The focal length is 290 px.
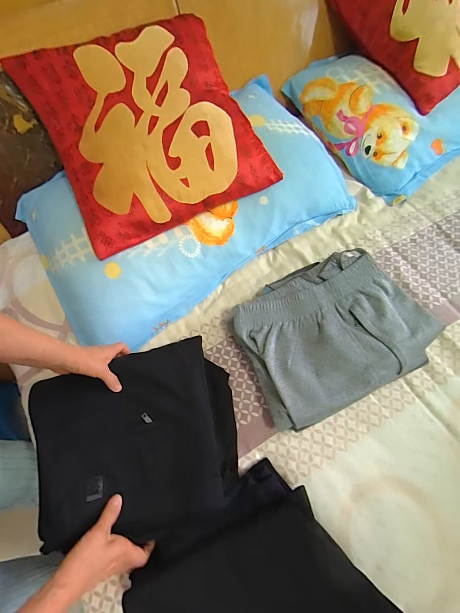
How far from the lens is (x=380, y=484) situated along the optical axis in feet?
1.530

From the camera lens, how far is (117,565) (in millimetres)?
385

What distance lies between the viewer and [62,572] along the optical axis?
0.342 m

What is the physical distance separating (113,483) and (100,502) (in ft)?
0.090

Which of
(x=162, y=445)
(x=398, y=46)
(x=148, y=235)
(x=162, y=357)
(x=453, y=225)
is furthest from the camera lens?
(x=398, y=46)

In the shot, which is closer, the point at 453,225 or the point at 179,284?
the point at 179,284

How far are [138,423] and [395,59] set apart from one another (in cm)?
110.1

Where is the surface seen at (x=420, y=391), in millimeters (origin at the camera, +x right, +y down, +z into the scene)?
(342, 152, 528)

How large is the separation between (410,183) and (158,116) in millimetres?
621

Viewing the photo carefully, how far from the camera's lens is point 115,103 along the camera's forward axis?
56.5 cm

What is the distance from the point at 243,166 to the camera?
0.596 metres

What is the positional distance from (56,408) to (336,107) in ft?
3.047

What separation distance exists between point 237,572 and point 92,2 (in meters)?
1.026

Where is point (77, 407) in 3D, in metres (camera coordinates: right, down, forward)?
(-0.261, 0.173, 0.503)

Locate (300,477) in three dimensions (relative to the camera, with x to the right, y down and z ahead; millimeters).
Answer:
(114, 277, 476)

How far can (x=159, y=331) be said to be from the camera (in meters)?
0.591

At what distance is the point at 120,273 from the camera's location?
1.877 feet

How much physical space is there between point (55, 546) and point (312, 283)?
0.566 metres

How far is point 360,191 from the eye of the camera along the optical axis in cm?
74.1

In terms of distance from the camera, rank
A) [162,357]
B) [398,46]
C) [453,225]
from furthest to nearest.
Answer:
[398,46] → [453,225] → [162,357]

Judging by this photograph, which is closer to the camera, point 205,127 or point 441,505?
point 441,505

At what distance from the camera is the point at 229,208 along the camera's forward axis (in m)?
0.632

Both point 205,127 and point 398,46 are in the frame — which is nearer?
point 205,127
